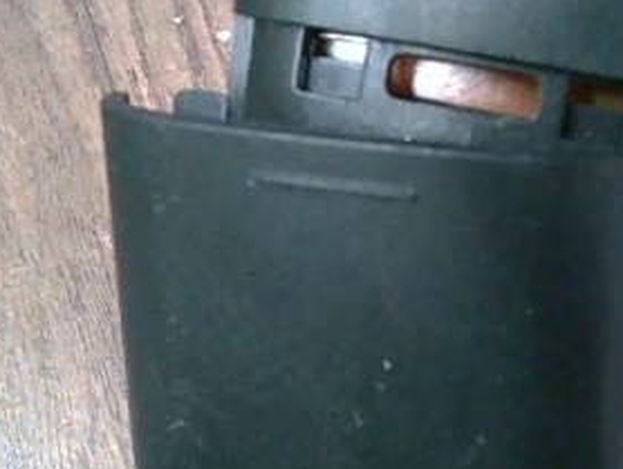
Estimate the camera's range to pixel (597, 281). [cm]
6.0 centimeters
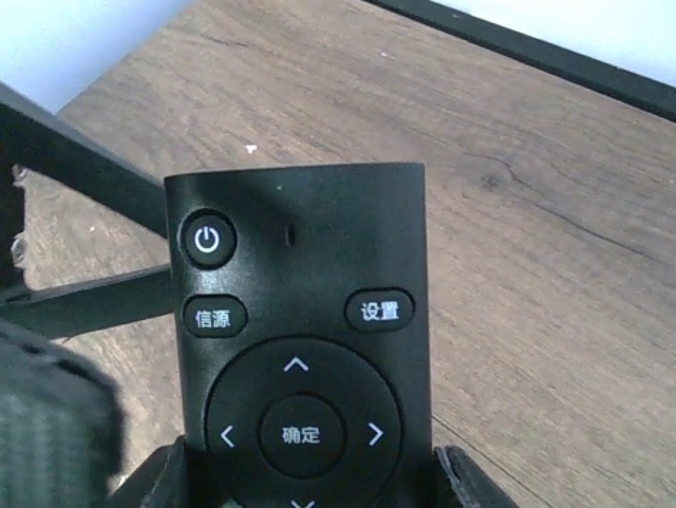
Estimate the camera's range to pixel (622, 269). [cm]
29.7 centimeters
